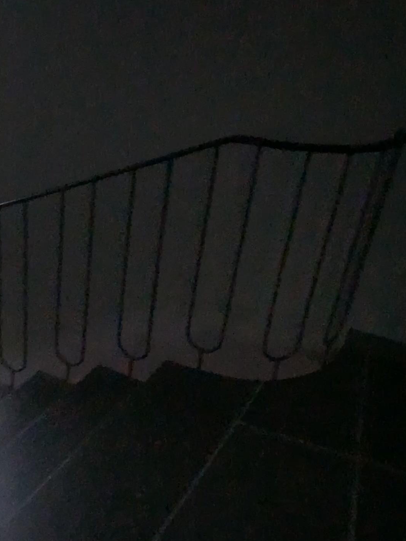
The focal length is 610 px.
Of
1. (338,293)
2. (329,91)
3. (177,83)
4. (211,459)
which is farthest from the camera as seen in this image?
(338,293)

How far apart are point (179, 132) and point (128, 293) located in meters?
0.81

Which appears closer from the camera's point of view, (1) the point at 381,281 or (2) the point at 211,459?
(2) the point at 211,459

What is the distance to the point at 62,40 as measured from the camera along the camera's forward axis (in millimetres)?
2446

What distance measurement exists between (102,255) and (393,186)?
1.28 m

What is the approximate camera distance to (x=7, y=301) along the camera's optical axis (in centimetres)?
316

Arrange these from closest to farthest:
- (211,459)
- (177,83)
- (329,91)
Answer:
(211,459)
(329,91)
(177,83)

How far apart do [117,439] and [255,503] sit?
477 millimetres

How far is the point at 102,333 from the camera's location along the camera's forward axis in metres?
2.95

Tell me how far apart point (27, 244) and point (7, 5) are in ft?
3.43

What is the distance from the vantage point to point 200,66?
2326 mm

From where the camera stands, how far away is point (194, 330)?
9.03 ft

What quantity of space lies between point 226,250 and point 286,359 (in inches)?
23.9

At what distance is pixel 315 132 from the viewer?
2293 mm

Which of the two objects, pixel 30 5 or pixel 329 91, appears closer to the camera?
pixel 329 91

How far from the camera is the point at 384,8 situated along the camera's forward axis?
81.4 inches

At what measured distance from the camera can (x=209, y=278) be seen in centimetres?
263

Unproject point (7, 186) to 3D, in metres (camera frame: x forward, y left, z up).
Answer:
(2.85, 0.91, 0.39)

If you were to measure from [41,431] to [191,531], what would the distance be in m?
0.77

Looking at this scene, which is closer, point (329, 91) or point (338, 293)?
point (329, 91)

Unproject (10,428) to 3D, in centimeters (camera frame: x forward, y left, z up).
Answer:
(226, 72, -59)

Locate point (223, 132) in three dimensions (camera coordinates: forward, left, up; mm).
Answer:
(2404, -79, 540)

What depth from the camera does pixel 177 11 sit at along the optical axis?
2268mm
